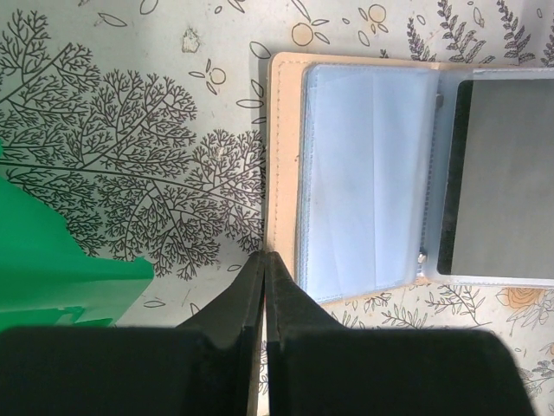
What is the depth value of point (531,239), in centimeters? 16 centimeters
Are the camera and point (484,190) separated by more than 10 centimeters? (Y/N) Y
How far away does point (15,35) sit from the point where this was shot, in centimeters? 10 centimeters
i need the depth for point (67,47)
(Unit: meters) 0.11 meters
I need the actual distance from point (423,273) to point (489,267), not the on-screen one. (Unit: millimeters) 28 millimeters
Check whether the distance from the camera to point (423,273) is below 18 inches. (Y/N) Y
